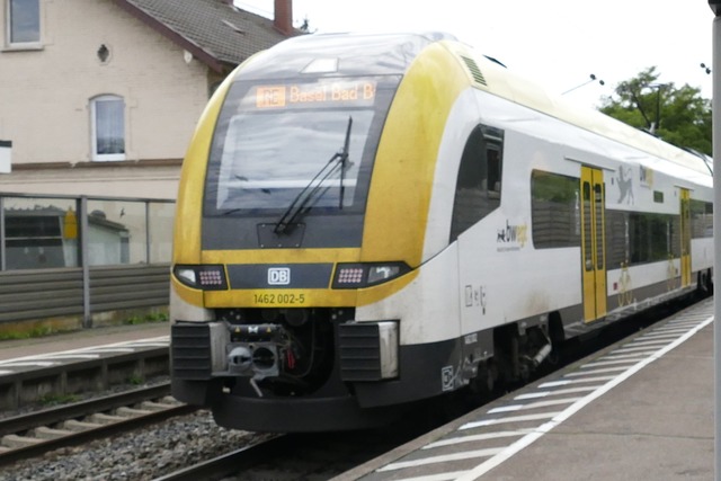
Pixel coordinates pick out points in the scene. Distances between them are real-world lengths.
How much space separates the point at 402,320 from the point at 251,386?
1.28 meters

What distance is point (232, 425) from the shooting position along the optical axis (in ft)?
29.5

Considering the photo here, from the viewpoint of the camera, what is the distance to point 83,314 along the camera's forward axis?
1884 cm

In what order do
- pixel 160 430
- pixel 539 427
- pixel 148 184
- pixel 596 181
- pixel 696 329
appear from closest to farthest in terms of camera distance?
pixel 539 427
pixel 160 430
pixel 596 181
pixel 696 329
pixel 148 184

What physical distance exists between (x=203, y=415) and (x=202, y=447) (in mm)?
1811

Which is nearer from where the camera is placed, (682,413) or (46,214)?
(682,413)

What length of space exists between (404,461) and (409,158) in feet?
7.34

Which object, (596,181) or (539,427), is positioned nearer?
(539,427)

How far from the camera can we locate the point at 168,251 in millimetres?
21891

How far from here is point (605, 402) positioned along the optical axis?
10008mm

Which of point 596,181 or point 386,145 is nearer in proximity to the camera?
point 386,145

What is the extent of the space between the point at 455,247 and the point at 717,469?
5562 millimetres

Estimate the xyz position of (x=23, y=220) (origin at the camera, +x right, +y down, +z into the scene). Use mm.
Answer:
(-4934, -297, 17812)

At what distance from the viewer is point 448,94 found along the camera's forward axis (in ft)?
31.0

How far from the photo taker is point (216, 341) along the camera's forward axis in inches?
349

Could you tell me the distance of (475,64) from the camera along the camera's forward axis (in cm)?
1052

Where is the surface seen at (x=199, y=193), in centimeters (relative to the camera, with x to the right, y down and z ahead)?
(-124, -36, 939)

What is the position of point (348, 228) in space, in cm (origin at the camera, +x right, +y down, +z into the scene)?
(-9, -9, 882)

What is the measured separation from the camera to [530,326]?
1130cm

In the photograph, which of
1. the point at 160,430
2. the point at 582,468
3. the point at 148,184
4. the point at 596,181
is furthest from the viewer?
the point at 148,184

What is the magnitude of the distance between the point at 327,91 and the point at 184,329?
83.8 inches

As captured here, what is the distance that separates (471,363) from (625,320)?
11.9 meters

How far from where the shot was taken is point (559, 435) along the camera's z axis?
8.57m
